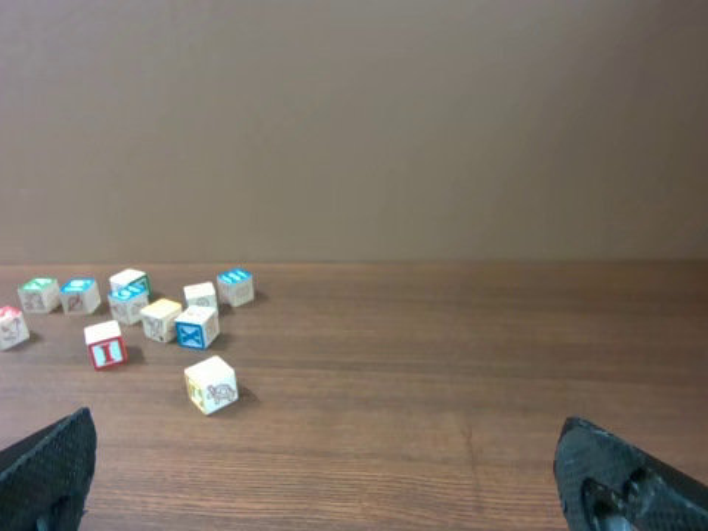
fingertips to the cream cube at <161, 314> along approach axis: 332 mm
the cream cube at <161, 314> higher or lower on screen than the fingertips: higher
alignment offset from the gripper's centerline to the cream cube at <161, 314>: left by 163 mm and down by 168 mm
